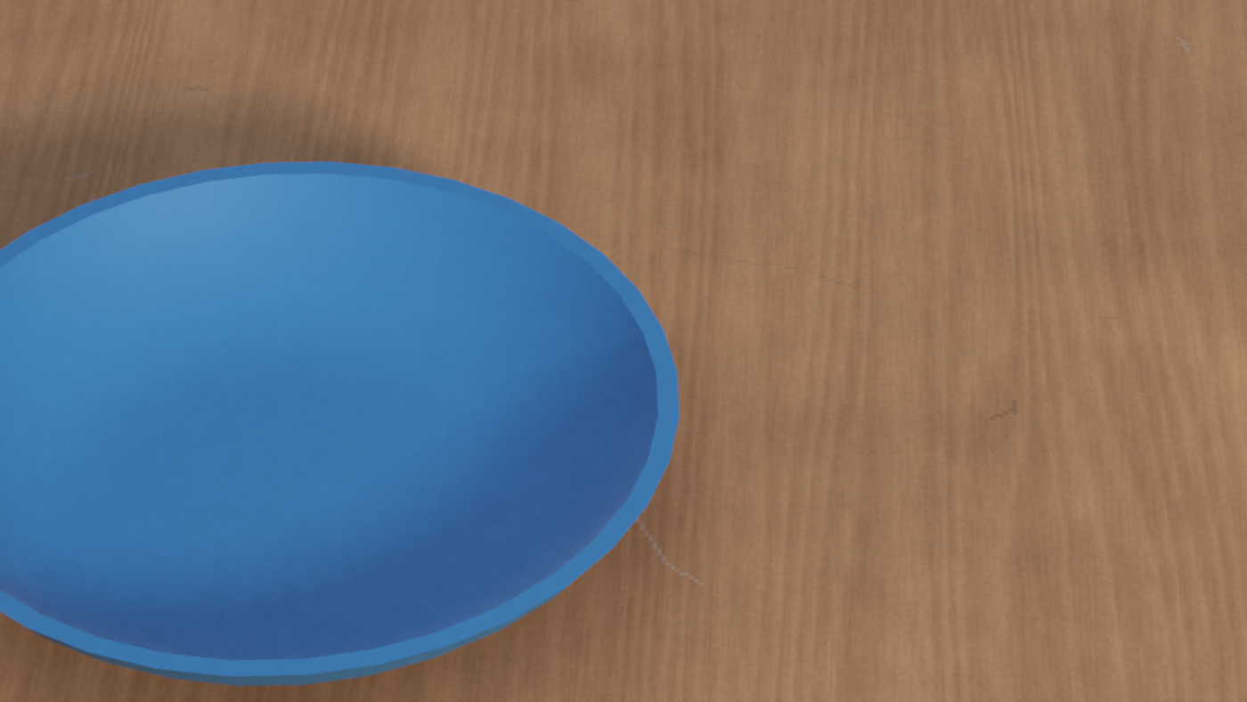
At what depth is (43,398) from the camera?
1.941ft

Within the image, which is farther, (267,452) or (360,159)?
(360,159)

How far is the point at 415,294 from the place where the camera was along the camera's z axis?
0.608 metres

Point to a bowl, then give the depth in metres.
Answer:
(313, 420), 0.594 metres

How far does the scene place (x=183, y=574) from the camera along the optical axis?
56.8 centimetres

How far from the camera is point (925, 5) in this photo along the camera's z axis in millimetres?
682

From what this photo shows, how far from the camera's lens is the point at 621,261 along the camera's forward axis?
629mm

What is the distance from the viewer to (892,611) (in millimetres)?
568

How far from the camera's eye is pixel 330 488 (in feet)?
1.910

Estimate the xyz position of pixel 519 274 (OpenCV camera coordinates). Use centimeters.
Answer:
(-1.5, -1.1, 60.2)

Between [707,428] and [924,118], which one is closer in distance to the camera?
[707,428]

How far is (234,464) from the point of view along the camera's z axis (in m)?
0.586

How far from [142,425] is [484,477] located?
51mm

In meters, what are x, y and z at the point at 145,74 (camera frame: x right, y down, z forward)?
(-0.078, -0.045, 0.667)

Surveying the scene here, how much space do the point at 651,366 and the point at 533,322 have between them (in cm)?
2.8

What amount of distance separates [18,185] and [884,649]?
0.555ft

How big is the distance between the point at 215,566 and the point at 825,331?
10.4 cm

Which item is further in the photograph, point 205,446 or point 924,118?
point 924,118
